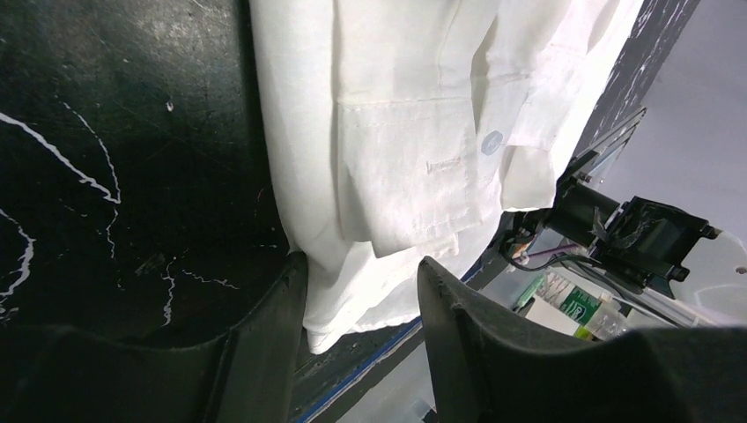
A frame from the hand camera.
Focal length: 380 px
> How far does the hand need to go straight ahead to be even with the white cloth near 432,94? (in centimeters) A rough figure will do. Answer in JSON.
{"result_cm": 4}
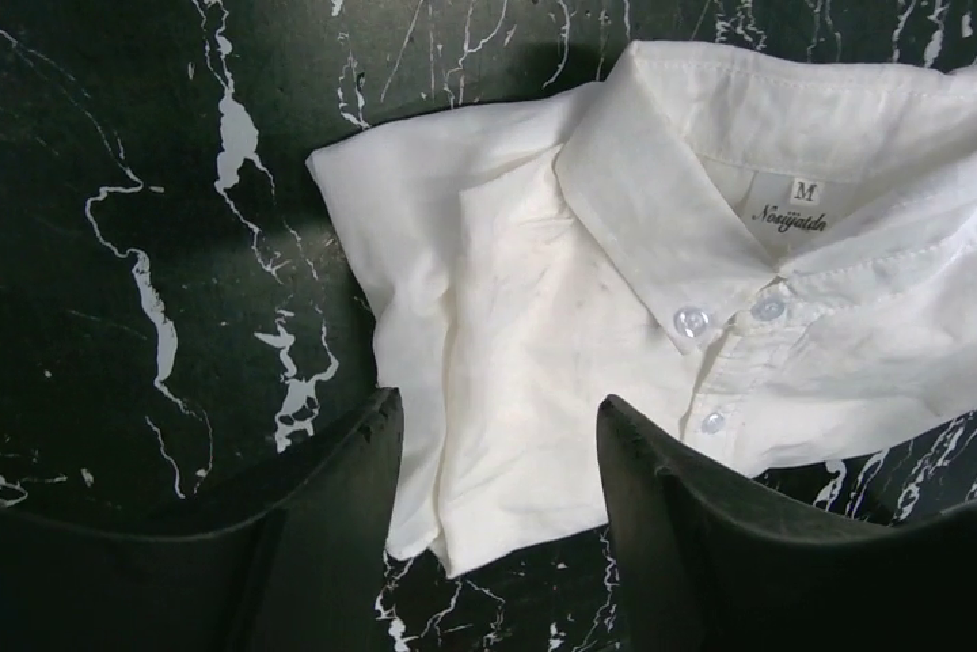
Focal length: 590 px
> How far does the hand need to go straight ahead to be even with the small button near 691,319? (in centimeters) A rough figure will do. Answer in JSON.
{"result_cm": 7}
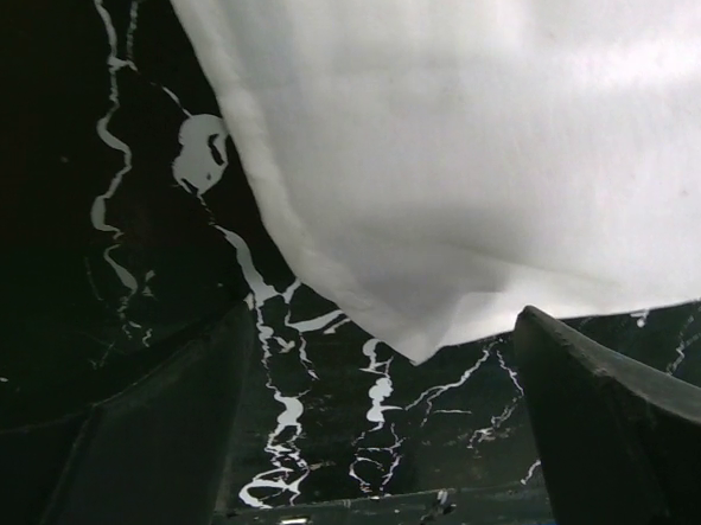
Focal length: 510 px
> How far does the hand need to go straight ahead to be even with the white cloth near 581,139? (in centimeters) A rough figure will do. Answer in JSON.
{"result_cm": 2}
